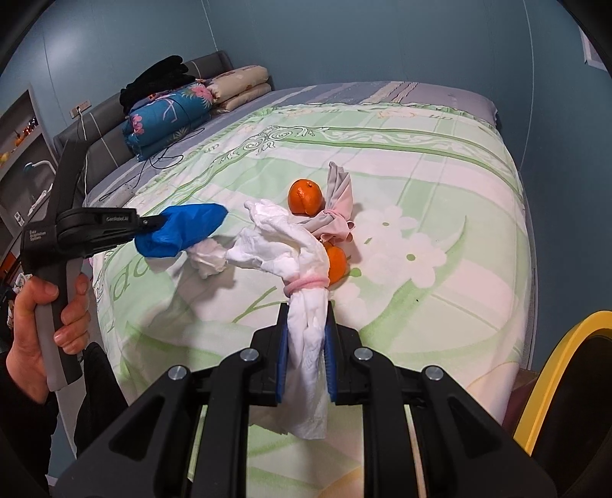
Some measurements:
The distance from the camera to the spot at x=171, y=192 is 0.540 m.
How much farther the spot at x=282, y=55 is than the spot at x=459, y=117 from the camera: 1.042 m.
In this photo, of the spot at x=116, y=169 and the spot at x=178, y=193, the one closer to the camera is the spot at x=178, y=193.
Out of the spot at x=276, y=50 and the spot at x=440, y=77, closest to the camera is the spot at x=440, y=77.
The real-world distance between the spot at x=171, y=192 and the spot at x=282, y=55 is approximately 1.770 m.
